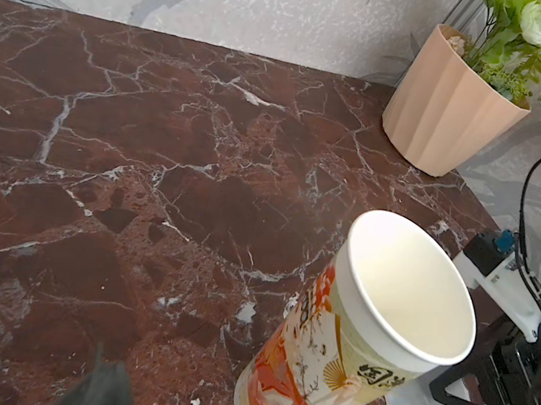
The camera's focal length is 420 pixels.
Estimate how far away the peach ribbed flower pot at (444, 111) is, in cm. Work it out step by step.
Real span ≈ 18.1 cm
Edges: (396, 149), (477, 74)
Span in the image = √((477 − 396)² + (149 − 74)²) = 110 px
Depth = focal length × real span / span in the image = 420 × 18.1 / 110 = 69.1 cm
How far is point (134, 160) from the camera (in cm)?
39.3
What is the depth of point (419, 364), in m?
0.208
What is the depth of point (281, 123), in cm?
58.2
